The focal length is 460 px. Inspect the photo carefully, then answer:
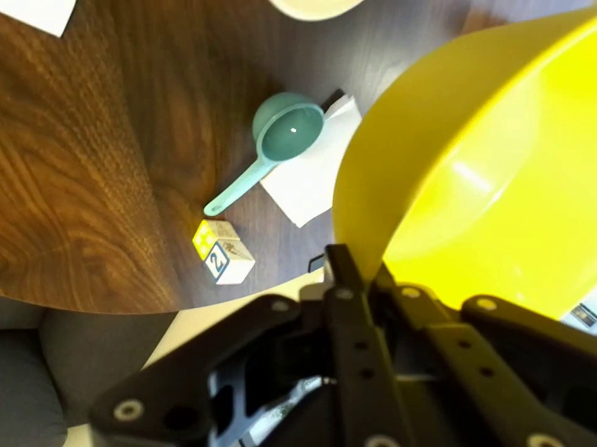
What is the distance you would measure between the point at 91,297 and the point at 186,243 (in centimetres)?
10.3

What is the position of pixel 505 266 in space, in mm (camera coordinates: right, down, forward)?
(110, 23, 252)

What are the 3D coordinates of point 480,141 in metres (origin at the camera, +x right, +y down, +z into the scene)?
(0.089, -0.040, 0.231)

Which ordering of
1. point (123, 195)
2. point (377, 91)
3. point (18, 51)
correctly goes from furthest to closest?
1. point (377, 91)
2. point (123, 195)
3. point (18, 51)

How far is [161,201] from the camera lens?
1.288 feet

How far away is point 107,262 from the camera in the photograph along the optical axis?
0.403 m

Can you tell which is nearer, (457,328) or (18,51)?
(457,328)

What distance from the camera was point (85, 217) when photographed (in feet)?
1.169

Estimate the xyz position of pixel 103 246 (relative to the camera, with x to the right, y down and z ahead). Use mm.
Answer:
(-170, 20, 387)

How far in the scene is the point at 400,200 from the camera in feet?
0.437

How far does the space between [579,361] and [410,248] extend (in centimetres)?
14.8

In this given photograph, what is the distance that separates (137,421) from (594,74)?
211mm

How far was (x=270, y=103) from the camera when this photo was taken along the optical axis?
37.4cm

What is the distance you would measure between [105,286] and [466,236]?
0.325 meters

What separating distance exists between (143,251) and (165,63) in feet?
0.609

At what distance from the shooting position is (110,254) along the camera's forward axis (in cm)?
39.9

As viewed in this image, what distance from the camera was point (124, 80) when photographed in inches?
11.81

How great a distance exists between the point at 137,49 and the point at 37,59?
0.199ft

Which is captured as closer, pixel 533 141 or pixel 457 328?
pixel 457 328

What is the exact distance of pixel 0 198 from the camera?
0.304m

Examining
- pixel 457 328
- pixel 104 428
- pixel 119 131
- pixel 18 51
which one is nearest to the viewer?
pixel 104 428

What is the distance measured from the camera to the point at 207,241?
0.432 m

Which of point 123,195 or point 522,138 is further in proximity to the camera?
point 123,195
